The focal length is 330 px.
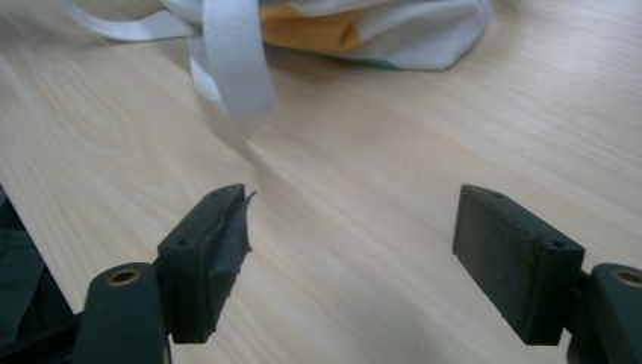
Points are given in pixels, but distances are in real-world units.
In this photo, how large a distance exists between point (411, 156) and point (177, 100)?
0.519 feet

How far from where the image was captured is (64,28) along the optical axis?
299 millimetres

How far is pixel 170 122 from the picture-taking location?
8.29 inches

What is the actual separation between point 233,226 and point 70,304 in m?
0.115

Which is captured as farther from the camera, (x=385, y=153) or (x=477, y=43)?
(x=477, y=43)

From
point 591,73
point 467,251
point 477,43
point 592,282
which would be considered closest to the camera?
point 592,282

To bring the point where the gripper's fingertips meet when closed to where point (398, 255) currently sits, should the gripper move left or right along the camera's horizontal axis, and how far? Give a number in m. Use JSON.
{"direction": "right", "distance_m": 0.026}

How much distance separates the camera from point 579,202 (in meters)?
0.156

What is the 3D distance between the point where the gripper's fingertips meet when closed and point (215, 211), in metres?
0.047

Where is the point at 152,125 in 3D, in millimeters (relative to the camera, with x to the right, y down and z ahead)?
(-108, -36, 211)

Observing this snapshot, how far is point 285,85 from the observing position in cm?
22.4

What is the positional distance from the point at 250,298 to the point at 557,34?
273 millimetres

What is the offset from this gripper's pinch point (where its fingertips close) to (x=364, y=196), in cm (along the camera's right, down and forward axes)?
(1.3, 0.1, 5.4)

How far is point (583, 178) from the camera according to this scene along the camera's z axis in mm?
163

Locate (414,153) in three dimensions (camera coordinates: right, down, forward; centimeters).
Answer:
(5.1, -1.5, 18.0)

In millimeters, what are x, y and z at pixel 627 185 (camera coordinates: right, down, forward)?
(150, 2, 159)

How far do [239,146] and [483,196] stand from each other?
0.142 meters

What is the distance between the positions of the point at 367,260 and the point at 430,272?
0.028 metres

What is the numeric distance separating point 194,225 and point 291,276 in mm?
78

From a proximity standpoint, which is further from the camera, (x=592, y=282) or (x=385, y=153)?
(x=385, y=153)

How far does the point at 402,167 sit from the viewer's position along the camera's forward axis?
0.176m

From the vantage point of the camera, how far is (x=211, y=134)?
20.2cm

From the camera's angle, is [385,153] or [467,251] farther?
[385,153]

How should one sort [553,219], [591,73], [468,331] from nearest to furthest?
1. [468,331]
2. [553,219]
3. [591,73]

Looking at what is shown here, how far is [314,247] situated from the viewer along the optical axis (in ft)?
0.499

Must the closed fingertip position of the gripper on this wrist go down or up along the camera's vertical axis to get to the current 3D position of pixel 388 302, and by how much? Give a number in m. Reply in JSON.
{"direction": "down", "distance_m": 0.043}

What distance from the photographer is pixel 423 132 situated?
189mm
